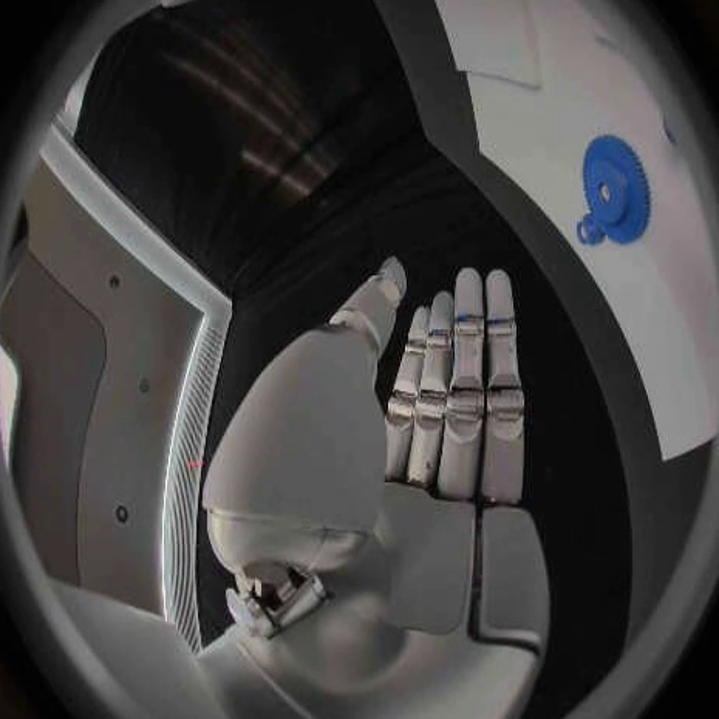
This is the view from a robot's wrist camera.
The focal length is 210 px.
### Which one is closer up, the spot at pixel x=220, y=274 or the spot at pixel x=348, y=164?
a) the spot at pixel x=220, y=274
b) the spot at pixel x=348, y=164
b

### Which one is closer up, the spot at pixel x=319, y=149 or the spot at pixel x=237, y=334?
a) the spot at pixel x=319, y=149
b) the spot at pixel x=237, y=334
a

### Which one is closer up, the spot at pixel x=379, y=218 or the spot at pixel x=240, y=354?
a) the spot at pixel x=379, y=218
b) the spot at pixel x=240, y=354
a

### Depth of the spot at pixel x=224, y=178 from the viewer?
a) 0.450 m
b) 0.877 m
b

